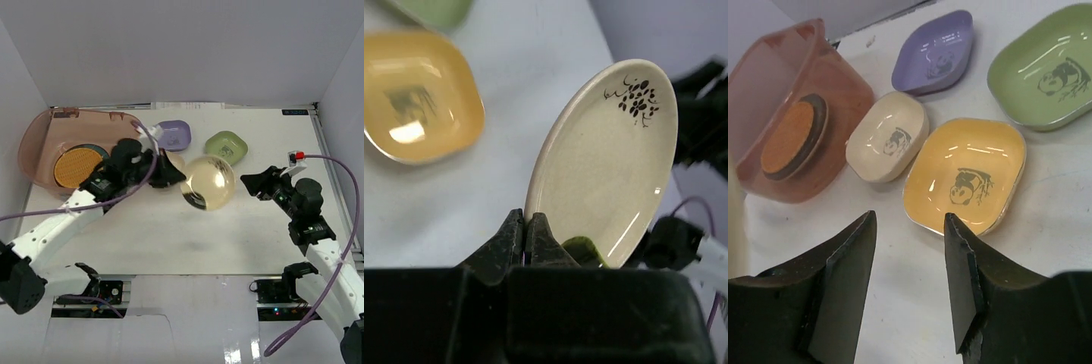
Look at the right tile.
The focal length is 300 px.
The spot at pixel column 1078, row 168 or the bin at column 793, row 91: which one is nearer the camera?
The spot at pixel column 1078, row 168
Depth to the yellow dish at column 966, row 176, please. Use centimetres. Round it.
Roughly 37 cm
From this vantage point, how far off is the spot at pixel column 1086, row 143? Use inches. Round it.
Roughly 12 in
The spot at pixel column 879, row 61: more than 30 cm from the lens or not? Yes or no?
Yes
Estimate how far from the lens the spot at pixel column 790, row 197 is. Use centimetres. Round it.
Roughly 57 cm
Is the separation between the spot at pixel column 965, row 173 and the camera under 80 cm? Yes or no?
Yes
